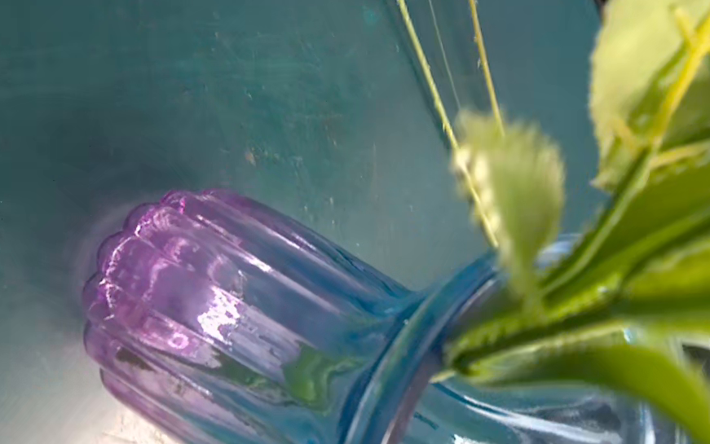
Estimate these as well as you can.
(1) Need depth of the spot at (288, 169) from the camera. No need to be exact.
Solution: Somewhere near 35 cm.
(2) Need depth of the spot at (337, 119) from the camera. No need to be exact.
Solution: Somewhere near 37 cm.
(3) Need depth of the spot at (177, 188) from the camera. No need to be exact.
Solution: Somewhere near 31 cm.
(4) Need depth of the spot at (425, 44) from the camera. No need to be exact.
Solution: Somewhere near 42 cm.
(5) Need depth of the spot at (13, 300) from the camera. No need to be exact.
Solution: Somewhere near 26 cm.
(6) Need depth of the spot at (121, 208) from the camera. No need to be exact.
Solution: Somewhere near 29 cm.
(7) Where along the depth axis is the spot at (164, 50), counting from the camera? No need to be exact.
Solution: 30 cm from the camera.
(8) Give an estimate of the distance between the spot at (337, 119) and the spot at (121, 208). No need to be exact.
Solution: The distance is about 15 cm.
